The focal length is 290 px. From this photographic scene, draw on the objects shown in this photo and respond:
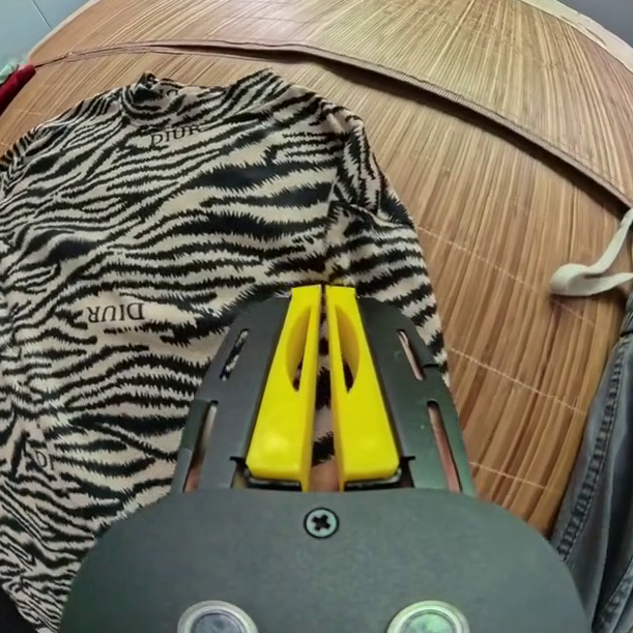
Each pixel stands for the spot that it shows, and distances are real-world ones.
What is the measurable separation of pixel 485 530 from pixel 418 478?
20 millimetres

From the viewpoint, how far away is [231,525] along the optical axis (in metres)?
0.045

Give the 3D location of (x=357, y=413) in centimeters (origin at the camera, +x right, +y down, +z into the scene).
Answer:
(1.1, 2.5, 7.3)

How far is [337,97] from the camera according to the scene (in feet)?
0.687

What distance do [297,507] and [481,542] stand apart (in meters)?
0.035

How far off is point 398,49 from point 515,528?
0.396m

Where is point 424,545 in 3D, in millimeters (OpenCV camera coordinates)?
(19, 41, 41)

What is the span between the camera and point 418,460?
0.201ft

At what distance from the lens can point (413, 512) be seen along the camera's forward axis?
46 millimetres

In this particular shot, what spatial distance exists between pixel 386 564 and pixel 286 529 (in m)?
0.019

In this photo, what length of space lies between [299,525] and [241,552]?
0.46 inches

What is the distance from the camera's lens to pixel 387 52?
234mm

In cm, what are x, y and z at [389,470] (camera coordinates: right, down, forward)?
(1.6, 3.5, 6.1)

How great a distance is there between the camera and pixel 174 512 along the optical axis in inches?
1.83

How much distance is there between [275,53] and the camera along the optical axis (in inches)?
9.44

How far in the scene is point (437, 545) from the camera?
4.0cm

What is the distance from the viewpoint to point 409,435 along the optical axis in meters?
0.067
